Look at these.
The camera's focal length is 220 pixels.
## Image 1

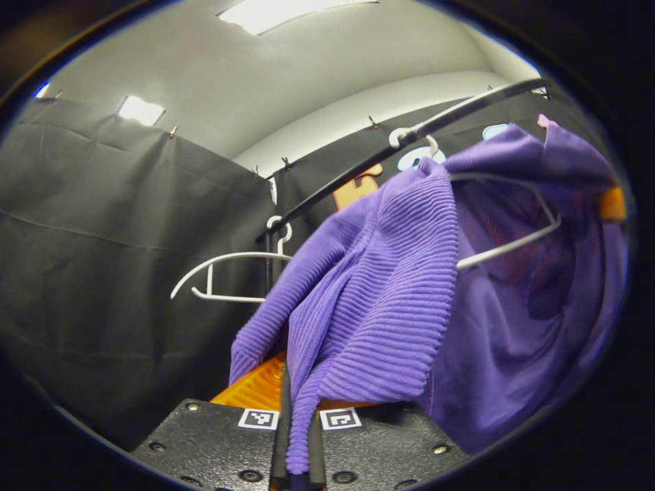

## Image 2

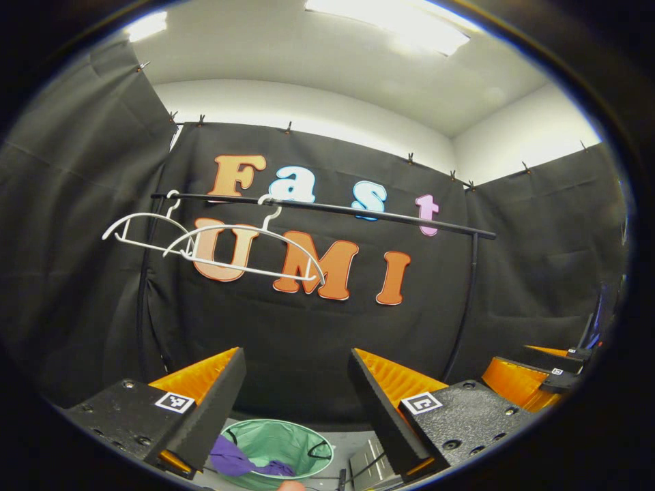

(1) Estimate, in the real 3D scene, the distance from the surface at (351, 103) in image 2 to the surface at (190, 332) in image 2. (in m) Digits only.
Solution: 2.43
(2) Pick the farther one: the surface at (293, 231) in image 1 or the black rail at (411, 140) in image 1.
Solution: surface at (293, 231) in image 1
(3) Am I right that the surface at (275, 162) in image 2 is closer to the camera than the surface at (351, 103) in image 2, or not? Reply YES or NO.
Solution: YES.
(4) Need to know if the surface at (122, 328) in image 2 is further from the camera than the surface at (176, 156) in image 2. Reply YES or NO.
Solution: NO.
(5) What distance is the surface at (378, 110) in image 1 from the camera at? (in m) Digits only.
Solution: 1.50
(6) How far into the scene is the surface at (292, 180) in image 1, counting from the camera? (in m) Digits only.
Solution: 1.10
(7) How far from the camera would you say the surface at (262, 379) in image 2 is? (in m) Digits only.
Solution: 0.85
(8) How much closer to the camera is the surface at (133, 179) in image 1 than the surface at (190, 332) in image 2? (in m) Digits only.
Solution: 0.38
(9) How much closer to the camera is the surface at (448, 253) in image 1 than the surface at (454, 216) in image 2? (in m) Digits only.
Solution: 0.97
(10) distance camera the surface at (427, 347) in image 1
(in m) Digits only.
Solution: 0.07
